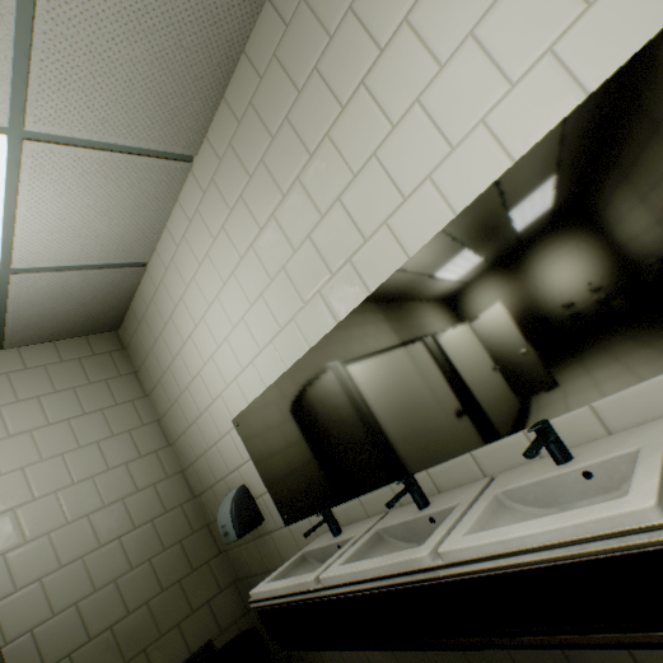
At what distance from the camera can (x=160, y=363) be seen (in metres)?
3.37

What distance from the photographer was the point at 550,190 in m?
1.34

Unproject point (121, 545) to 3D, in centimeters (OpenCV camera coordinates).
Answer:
(-155, 158, 290)

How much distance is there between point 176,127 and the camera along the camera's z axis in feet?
7.50

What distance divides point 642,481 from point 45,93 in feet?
8.29

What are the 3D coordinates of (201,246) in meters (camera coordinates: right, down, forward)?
(-0.84, -0.54, 2.67)

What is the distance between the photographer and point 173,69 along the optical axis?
2013 millimetres

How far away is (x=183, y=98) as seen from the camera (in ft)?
7.10

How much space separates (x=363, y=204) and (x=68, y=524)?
294 cm

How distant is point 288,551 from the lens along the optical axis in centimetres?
267

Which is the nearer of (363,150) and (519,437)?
(519,437)

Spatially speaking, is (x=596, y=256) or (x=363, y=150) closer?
(x=596, y=256)

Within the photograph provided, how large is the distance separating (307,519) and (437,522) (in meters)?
1.13

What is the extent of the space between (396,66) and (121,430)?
10.5 feet

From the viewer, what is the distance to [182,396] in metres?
3.23

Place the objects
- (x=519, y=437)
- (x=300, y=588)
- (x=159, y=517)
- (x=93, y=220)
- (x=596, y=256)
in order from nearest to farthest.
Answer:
1. (x=596, y=256)
2. (x=519, y=437)
3. (x=300, y=588)
4. (x=93, y=220)
5. (x=159, y=517)

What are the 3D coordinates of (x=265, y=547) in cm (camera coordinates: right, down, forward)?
(-48, 157, 285)

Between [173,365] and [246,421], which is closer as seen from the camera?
[246,421]

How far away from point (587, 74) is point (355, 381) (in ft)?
4.63

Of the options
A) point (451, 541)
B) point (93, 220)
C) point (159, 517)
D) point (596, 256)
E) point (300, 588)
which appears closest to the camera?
point (451, 541)

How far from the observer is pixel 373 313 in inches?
73.9

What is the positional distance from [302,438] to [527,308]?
145cm

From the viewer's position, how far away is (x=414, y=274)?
1.71 meters
